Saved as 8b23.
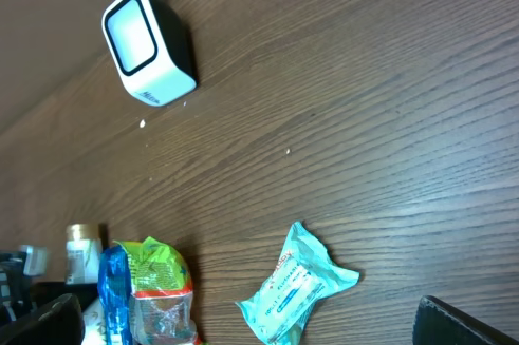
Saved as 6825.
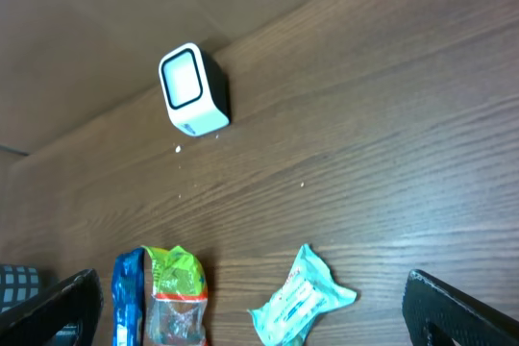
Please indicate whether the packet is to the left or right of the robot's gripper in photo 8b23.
Left.
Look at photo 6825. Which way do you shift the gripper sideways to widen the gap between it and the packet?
Right.
